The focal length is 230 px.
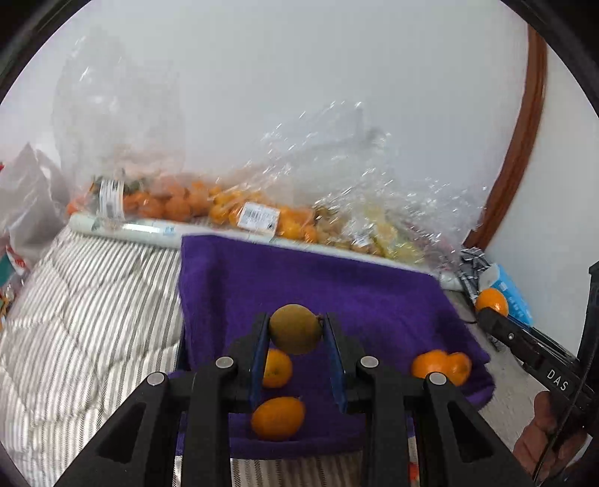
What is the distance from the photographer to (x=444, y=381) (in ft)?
0.197

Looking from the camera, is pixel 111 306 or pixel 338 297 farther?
pixel 338 297

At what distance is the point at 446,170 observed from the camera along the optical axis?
1.391 ft

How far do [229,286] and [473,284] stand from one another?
0.442 metres

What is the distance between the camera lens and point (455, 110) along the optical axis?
1.075 ft

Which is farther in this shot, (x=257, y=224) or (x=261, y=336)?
(x=257, y=224)

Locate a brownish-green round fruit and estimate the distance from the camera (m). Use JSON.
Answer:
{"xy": [296, 329], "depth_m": 0.105}

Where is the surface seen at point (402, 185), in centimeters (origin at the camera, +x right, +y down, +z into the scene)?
(18.1, -12.6, 34.6)

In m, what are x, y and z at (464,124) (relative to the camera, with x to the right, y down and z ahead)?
(0.384, -0.309, 0.349)

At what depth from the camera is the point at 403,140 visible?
14.61 inches

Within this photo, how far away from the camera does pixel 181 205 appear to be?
294 millimetres

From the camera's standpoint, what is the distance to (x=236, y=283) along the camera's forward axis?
237 mm

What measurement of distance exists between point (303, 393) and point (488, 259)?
0.697 m

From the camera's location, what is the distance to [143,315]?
0.182 meters

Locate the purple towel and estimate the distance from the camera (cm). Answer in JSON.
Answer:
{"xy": [337, 292], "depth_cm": 27.7}

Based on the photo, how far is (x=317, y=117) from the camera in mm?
274

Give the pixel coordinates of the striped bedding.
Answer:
[94, 300]

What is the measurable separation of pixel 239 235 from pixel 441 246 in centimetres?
31.5

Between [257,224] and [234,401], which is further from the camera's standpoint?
[257,224]

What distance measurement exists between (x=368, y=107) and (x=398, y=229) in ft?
0.734
